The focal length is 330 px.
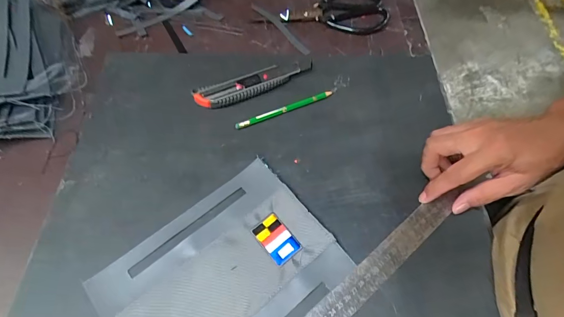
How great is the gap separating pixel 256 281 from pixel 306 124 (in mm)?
204

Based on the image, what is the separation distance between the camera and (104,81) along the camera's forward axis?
0.466 m

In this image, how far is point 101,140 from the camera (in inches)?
16.55

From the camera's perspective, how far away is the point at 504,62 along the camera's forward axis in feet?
5.475

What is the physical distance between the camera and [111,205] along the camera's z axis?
37.8 cm

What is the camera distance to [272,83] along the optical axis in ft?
1.480

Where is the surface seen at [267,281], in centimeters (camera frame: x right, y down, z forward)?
(-1.4, 12.1, 32.9)

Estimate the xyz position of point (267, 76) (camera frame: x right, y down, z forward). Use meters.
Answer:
(-0.019, -0.113, 0.454)

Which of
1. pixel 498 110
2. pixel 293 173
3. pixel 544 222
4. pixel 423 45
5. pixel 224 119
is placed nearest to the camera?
pixel 544 222

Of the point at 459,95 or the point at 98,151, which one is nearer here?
the point at 98,151

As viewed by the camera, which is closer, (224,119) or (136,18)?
(224,119)

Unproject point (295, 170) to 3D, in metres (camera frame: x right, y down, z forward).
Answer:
(0.016, 0.014, 0.396)

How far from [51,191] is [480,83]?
1736 millimetres

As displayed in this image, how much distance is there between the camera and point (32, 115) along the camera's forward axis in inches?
16.28

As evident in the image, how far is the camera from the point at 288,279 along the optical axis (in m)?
0.329

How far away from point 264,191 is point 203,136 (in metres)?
0.118

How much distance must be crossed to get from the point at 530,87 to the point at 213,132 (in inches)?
69.80

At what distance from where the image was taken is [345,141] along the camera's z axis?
0.423 meters

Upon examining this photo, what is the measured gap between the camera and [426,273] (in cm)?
33.7

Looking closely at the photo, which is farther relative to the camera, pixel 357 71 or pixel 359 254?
pixel 357 71

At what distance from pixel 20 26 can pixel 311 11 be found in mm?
420

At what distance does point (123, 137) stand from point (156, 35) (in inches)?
7.59

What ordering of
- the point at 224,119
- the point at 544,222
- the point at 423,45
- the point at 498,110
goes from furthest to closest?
the point at 498,110, the point at 423,45, the point at 224,119, the point at 544,222
